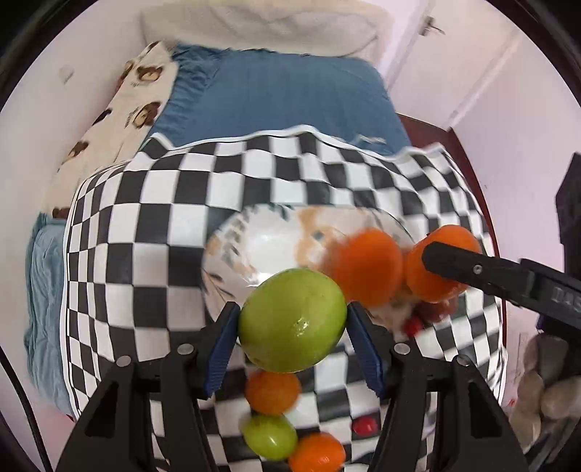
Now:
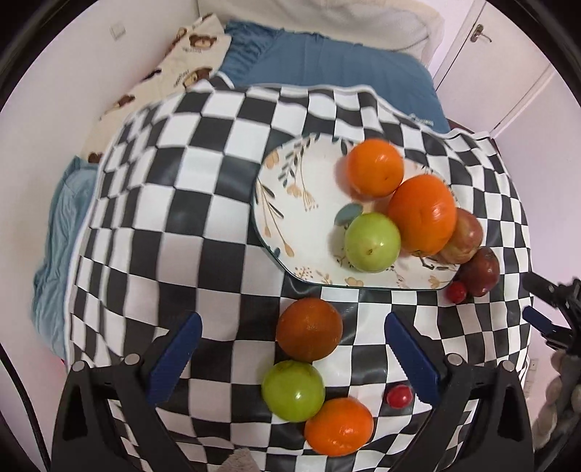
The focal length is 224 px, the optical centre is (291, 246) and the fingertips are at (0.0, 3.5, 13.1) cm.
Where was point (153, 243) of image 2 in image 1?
[128, 338]
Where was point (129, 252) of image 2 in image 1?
[110, 345]
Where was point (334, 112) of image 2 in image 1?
[274, 167]
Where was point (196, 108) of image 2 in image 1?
[135, 192]
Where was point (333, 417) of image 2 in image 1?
[309, 451]
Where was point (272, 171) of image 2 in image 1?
[216, 256]
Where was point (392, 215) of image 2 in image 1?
[338, 277]
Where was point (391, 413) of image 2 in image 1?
[361, 439]
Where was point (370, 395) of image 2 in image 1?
[339, 428]
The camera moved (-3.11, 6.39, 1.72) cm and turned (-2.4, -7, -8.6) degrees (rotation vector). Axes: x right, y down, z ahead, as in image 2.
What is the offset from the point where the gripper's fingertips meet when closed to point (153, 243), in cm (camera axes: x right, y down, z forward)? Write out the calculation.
Match in image 1: (128, 338)
Lens distortion: too large to triangulate
Depth ~ 17.3 cm
Right of the camera ~ -12.3 cm
Down from the camera ~ -0.3 cm
From the fingertips = (right, down, depth) - fingertips = (-12.3, -0.3, 17.3) - (0.0, 3.5, 13.1) = (-12.3, -3.8, 4.2) cm
Would closing now pinch that exact spot? no
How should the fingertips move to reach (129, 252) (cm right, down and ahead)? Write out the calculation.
Match in image 1: (110, 345)
Lens distortion: too large to triangulate
Depth ~ 17.3 cm
Right of the camera ~ -15.5 cm
Down from the camera ~ 0.6 cm
From the fingertips = (right, down, depth) - fingertips = (-15.5, 0.6, 17.3) - (0.0, 3.5, 13.1) = (-15.5, -2.9, 4.2) cm
Would closing now pinch that exact spot? no
